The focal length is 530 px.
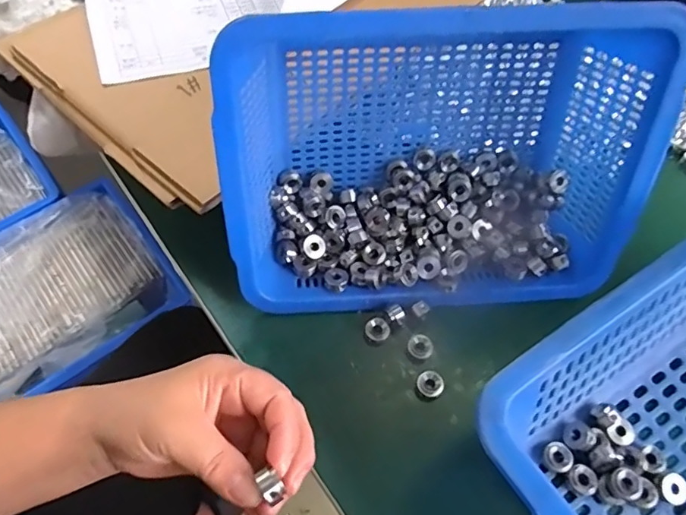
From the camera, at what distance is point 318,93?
430 millimetres

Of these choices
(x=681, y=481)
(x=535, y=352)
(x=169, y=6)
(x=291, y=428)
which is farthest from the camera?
(x=169, y=6)

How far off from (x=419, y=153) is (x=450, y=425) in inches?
8.97

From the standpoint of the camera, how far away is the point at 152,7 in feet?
1.779

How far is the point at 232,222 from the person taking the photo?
389mm

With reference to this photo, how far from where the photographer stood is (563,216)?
47.2 cm

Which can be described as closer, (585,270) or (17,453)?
(17,453)

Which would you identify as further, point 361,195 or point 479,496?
point 361,195

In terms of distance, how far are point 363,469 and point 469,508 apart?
0.079 m

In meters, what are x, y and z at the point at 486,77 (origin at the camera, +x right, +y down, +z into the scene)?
(0.116, -0.146, 0.439)

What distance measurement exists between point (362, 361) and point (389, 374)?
2.4 centimetres

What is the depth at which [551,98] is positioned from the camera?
1.464 feet

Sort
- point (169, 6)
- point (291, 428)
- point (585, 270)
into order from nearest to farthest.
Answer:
1. point (291, 428)
2. point (585, 270)
3. point (169, 6)

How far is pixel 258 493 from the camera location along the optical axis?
0.904 ft

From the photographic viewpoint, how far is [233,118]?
0.346 meters

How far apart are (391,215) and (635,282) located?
0.640ft

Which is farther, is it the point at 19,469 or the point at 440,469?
the point at 440,469

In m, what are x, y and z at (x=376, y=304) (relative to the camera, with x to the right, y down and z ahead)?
(0.027, 0.040, 0.445)

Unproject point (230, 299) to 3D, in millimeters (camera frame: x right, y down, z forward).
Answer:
(-96, 36, 447)

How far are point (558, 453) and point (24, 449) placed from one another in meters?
0.347

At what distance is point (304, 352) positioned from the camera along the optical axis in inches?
17.06

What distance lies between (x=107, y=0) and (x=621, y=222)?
53.3 centimetres

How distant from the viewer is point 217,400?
0.990 feet
